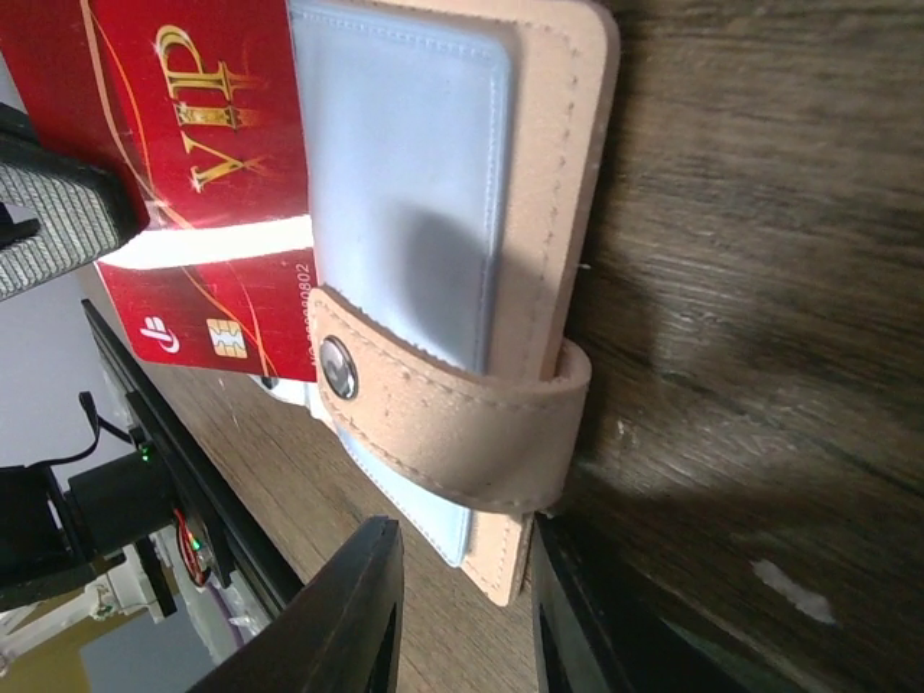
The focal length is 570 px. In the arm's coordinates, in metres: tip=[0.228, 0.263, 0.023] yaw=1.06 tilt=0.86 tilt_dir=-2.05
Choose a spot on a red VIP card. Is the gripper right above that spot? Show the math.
Red VIP card: pixel (168, 93)
Going straight down, the gripper lands at: (502, 527)
Offset right in the image ≈ -0.066 m
Offset up in the image ≈ 0.069 m
Image right, in the arm's axes = (cos(yaw), sin(yaw)) = (cos(1.06), sin(1.06)) = (0.489, 0.872)
Image up, in the arm's axes = (-sin(yaw), cos(yaw)) = (-0.872, 0.489)
Move = offset right × image right + offset up × image up = -0.066 × (0.489, 0.872) + 0.069 × (-0.872, 0.489) = (-0.092, -0.024) m
Goal = tip + move = (0.228, 0.263) + (-0.092, -0.024) = (0.136, 0.239) m
Length of the move = √((-0.092)² + (-0.024)²) = 0.095 m
Lined up (within 0.02 m)? 0.095 ≥ 0.02, so no
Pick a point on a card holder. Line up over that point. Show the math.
Card holder: pixel (454, 114)
Going straight down, the gripper lands at: (502, 527)
Offset right in the image ≈ -0.006 m
Offset up in the image ≈ 0.068 m
Image right, in the arm's axes = (cos(yaw), sin(yaw)) = (cos(1.06), sin(1.06)) = (0.489, 0.872)
Image up, in the arm's axes = (-sin(yaw), cos(yaw)) = (-0.872, 0.489)
Move = offset right × image right + offset up × image up = -0.006 × (0.489, 0.872) + 0.068 × (-0.872, 0.489) = (-0.062, 0.028) m
Goal = tip + move = (0.228, 0.263) + (-0.062, 0.028) = (0.166, 0.291) m
Length of the move = √((-0.062)² + 0.028²) = 0.068 m
Already lined up (within 0.02 m)? 0.068 ≥ 0.02, so no
